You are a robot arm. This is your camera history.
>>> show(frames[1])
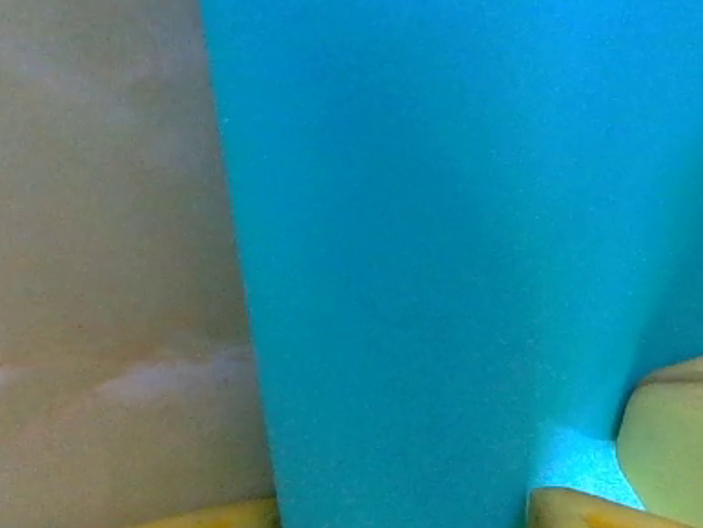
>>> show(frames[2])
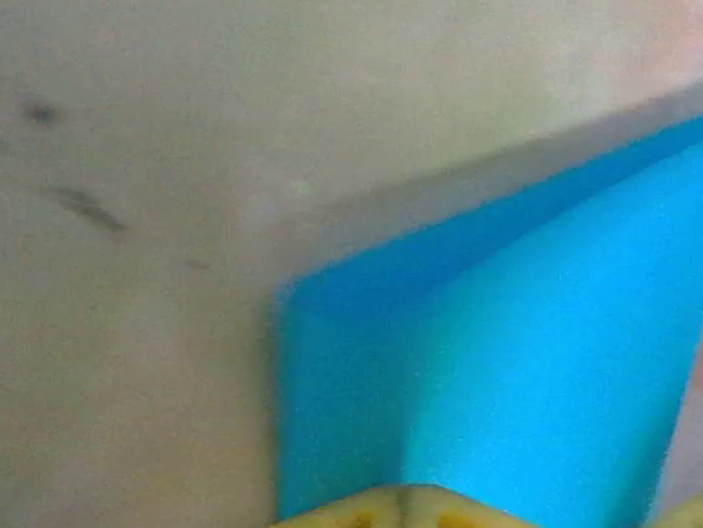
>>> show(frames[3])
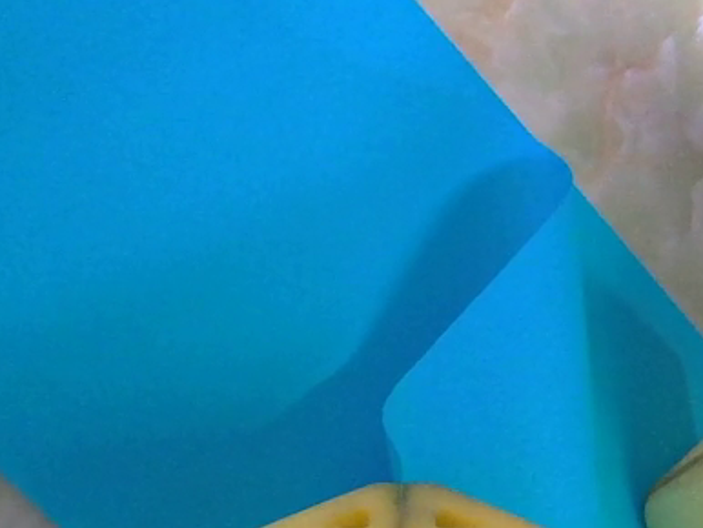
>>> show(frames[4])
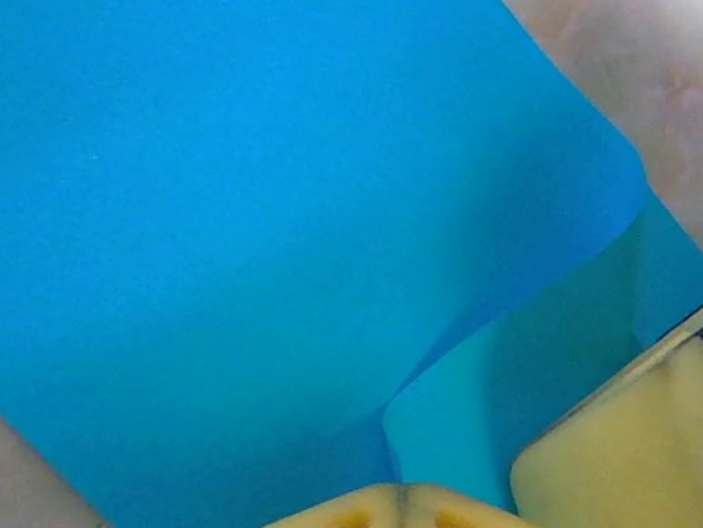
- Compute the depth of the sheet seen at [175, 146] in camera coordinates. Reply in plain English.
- It's about 97 millimetres away.
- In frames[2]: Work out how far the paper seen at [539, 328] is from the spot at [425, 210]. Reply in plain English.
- 33 millimetres
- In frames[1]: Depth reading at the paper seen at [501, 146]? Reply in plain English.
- 83 millimetres or so.
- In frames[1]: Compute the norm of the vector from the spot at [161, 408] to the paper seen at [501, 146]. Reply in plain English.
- About 49 millimetres.
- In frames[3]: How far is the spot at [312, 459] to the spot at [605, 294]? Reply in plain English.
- My estimate is 65 millimetres.
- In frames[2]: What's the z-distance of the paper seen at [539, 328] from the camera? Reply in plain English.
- Approximately 102 millimetres.
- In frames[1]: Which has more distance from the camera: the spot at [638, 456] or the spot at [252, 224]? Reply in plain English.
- The spot at [638, 456] is further.
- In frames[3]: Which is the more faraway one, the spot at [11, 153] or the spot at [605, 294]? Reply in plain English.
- That's the spot at [605, 294].
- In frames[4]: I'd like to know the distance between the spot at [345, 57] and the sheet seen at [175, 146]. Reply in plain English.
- Approximately 30 millimetres.
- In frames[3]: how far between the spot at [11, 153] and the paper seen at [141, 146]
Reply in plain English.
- Looks like 17 millimetres.
